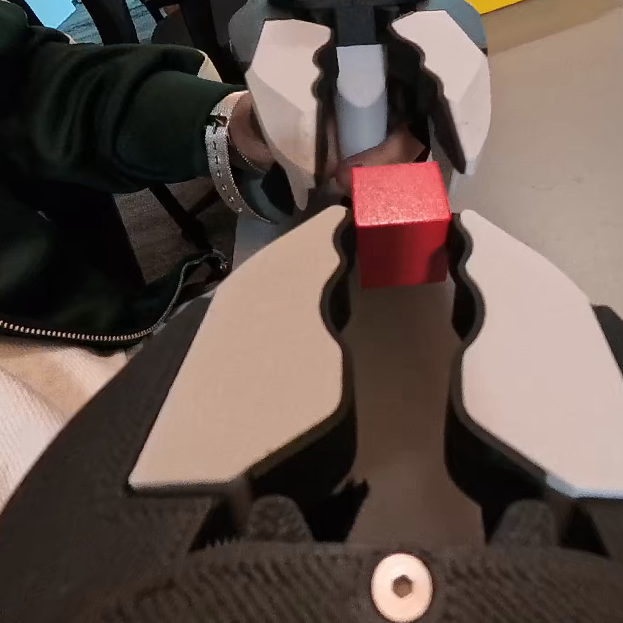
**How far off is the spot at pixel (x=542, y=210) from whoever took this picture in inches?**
9.6 in

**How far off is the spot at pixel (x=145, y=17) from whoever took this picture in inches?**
133.6 in

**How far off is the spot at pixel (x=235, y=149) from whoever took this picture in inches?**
12.0 in

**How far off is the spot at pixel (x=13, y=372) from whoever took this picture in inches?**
11.4 in

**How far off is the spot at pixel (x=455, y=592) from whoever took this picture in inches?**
2.1 in

